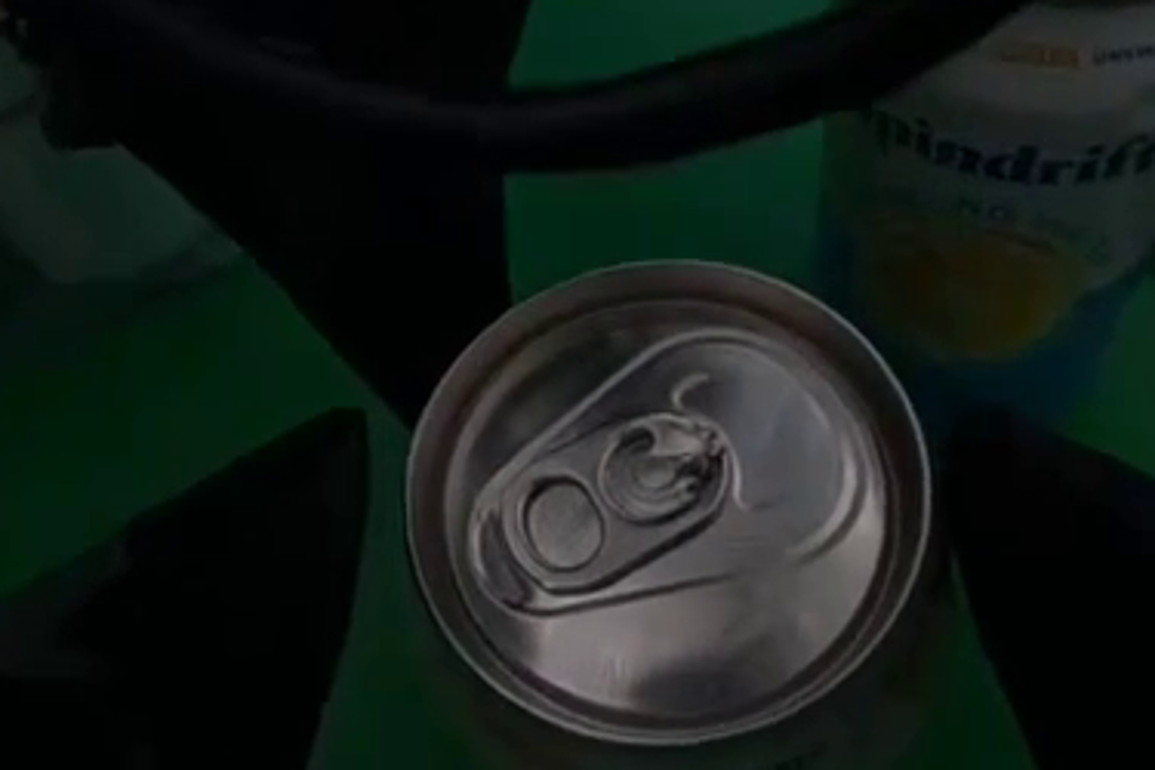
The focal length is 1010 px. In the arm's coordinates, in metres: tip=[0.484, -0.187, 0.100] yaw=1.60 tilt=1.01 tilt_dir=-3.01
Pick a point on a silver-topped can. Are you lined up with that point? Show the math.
Silver-topped can: at (666, 525)
Going straight down, the gripper lands at: (631, 446)
Error right in the picture ≈ 0.003 m
Error up in the picture ≈ -0.009 m
Picture right, in the arm's axes = (cos(yaw), sin(yaw)) = (cos(1.60), sin(1.60)) = (-0.029, 1.000)
Picture up, in the arm's axes = (-sin(yaw), cos(yaw)) = (-1.000, -0.029)
Move = error right · picture right + error up · picture up = 0.003 · (-0.029, 1.000) + (-0.009) · (-1.000, -0.029) = (0.009, 0.003) m
Goal = tip + move = (0.484, -0.187) + (0.009, 0.003) = (0.493, -0.184) m
Distance to move = √(0.009² + 0.003²) = 0.009 m
Lined up (within 0.02 m)? 0.009 < 0.02, so yes
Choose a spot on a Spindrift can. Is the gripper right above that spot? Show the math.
Spindrift can: at (1054, 56)
Going straight down, the gripper lands at: (631, 446)
Error right in the picture ≈ 0.063 m
Error up in the picture ≈ 0.058 m
Picture right, in the arm's axes = (cos(yaw), sin(yaw)) = (cos(1.60), sin(1.60)) = (-0.029, 1.000)
Picture up, in the arm's axes = (-sin(yaw), cos(yaw)) = (-1.000, -0.029)
Move = error right · picture right + error up · picture up = 0.063 · (-0.029, 1.000) + 0.058 · (-1.000, -0.029) = (-0.060, 0.061) m
Goal = tip + move = (0.484, -0.187) + (-0.060, 0.061) = (0.424, -0.126) m
Distance to move = √((-0.060)² + 0.061²) = 0.086 m
Lined up (within 0.02 m)? 0.086 ≥ 0.02, so no
